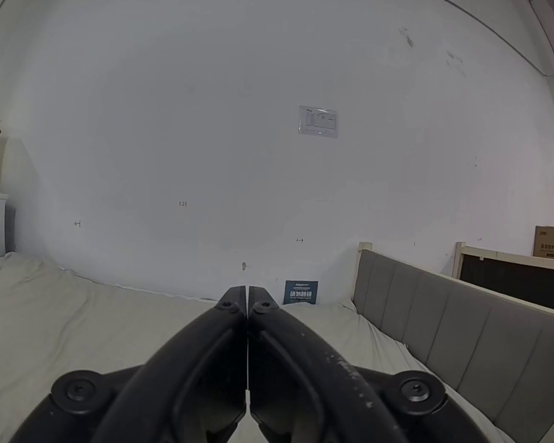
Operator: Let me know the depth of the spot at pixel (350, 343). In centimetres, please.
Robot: 80.1 cm.
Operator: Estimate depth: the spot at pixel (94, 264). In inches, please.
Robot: 43.1 in.
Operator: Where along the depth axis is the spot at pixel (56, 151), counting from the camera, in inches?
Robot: 39.5 in.
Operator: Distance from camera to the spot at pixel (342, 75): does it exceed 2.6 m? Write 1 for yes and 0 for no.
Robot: 0
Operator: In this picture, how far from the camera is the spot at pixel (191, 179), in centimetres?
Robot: 115.0 cm.
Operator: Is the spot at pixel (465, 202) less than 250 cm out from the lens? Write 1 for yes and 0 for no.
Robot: 1
